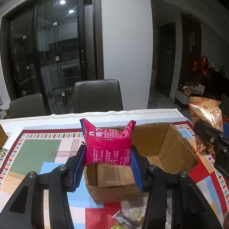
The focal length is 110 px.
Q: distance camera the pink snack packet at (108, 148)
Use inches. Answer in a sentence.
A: In this image, the depth of the pink snack packet at (108, 148) is roughly 3.7 in.
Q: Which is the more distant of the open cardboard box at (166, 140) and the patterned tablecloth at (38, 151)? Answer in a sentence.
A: Between the patterned tablecloth at (38, 151) and the open cardboard box at (166, 140), the one that lies farther from the camera is the patterned tablecloth.
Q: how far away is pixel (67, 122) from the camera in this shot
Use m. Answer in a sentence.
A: The distance from the camera to pixel (67, 122) is 0.527 m.
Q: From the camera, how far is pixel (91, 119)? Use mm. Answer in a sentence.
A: Pixel (91, 119) has a depth from the camera of 552 mm.
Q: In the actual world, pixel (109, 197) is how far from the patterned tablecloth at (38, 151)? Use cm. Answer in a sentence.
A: A string stretched from pixel (109, 197) to the patterned tablecloth at (38, 151) would measure 35.7 cm.
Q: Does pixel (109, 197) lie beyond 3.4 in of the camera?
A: yes
